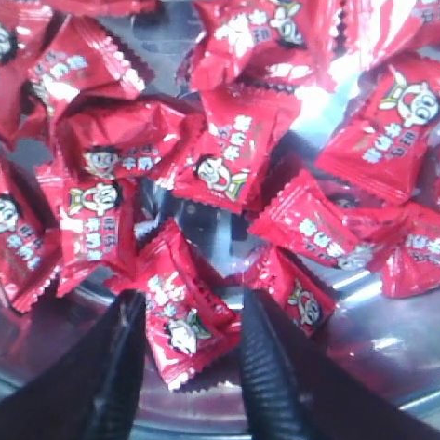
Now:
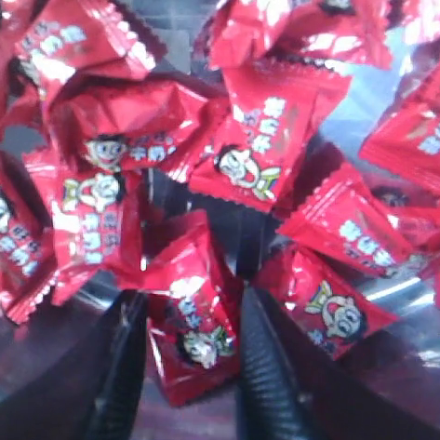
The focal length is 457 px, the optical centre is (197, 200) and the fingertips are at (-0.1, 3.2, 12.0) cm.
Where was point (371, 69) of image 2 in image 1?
[321, 92]
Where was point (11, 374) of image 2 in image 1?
[16, 357]
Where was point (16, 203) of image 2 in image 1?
[23, 206]
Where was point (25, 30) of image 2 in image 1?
[37, 58]
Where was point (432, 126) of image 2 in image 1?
[372, 139]
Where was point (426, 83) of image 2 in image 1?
[366, 104]
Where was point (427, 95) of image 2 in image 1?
[367, 114]
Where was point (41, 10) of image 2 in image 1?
[50, 42]
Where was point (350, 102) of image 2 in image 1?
[306, 120]
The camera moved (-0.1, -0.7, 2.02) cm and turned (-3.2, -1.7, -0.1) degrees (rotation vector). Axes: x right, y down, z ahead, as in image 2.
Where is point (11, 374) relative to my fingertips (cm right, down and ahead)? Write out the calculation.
Same point in image 1: (16, 357)
Lens distortion: small
With the camera's turn undone = (16, 357) rotated by (3.2, 1.7, 0.1) degrees = (34, 327)
Disparity in y = 327 − 374 = -47 px
Pixels from centre = 327 − 200 = 127 px
Depth = (focal length × move down − pixels from centre × move ahead) / disparity = (457 × (-0.7) − 127 × 2.02) / (-47) = (-319.9 − 256.54) / (-47) = -576.44 / (-47) = 12.3 cm
Right of the camera = (x − centre x) × depth / focal length = (11 − 197) × 12.3 / 457 = -5.0 cm
Down from the camera = (y − centre y) × depth / focal length = (374 − 200) × 12.3 / 457 = 4.7 cm
Offset = (right, down, depth) − fingertips = (-5.0, 4.7, 12.3) − (-0.1, 3.2, 12.0) = (-4.9, 1.5, 0.3) cm
Between the fingers? maybe
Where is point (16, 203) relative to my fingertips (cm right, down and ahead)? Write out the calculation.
Same point in image 1: (23, 206)
Lens distortion: small
With the camera's turn undone = (23, 206) rotated by (3.2, 1.7, 0.1) degrees = (38, 180)
Disparity in y = 180 − 203 = -23 px
Pixels from centre = 180 − 200 = -20 px
Depth = (focal length × move down − pixels from centre × move ahead) / disparity = (457 × (-0.7) − (-20) × 2.02) / (-23) = (-319.9 − (-40.4)) / (-23) = -279.5 / (-23) = 12.2 cm
Right of the camera = (x − centre x) × depth / focal length = (16 − 197) × 12.2 / 457 = -4.8 cm
Down from the camera = (y − centre y) × depth / focal length = (203 − 200) × 12.2 / 457 = 0.1 cm
Offset = (right, down, depth) − fingertips = (-4.8, 0.1, 12.2) − (-0.1, 3.2, 12.0) = (-4.7, -3.1, 0.2) cm
Between the fingers? no
